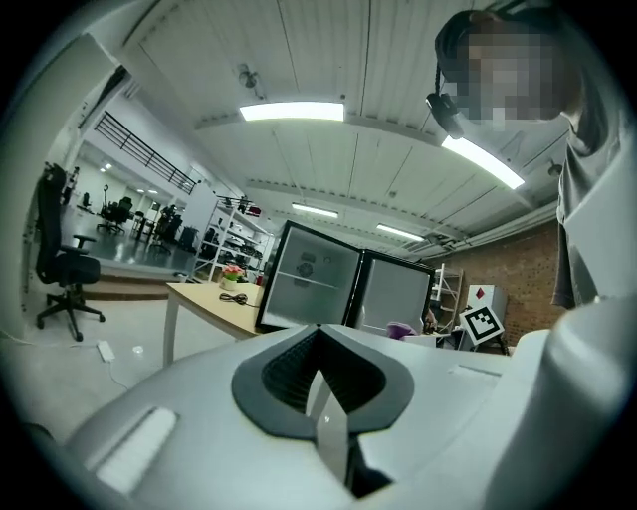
- nearest pick (the spot at pixel 340,297, the spot at pixel 384,177): the spot at pixel 340,297
- viewer distance to the spot at pixel 407,221: 3.08 metres
- estimated depth of the spot at pixel 381,182: 2.40 metres
- the spot at pixel 381,182 to the spot at pixel 194,278 straight line: 4.33 metres
- the spot at pixel 194,278 depth: 2.84 metres
- the spot at pixel 384,177–the spot at pixel 340,297 distance: 2.34 metres
